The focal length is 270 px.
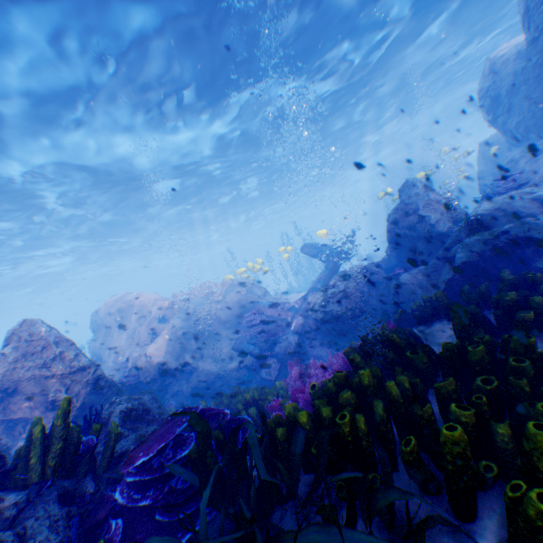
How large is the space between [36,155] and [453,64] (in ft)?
86.2

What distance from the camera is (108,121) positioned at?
12.5 m

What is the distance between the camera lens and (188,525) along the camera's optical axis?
260 centimetres

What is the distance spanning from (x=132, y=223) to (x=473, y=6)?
28345 millimetres

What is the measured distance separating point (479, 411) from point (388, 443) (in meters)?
0.73

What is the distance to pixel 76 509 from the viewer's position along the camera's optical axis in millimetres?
2725

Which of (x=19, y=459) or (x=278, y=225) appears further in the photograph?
(x=278, y=225)

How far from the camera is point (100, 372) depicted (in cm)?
762

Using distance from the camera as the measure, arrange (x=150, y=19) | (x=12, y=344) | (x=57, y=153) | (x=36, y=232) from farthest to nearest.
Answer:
(x=36, y=232) > (x=57, y=153) > (x=150, y=19) > (x=12, y=344)

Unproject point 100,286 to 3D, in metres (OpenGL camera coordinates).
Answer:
(-33.67, -2.92, -53.47)

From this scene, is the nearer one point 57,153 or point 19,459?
point 19,459

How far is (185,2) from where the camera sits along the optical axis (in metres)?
8.75

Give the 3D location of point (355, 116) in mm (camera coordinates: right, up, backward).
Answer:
(6675, 12244, -21469)

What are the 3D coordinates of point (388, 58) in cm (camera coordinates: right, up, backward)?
(673, 1226, -1566)

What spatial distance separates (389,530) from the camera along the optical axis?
1.75 meters

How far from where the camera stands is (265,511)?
202cm

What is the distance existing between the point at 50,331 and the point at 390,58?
20.8 m

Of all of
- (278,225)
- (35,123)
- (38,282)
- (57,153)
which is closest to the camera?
(35,123)

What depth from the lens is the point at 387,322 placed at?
16.7 ft

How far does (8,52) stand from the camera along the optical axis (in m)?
8.30

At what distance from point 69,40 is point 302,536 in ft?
42.9

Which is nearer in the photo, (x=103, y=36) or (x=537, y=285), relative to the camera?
(x=537, y=285)

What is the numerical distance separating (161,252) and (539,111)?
4378 centimetres
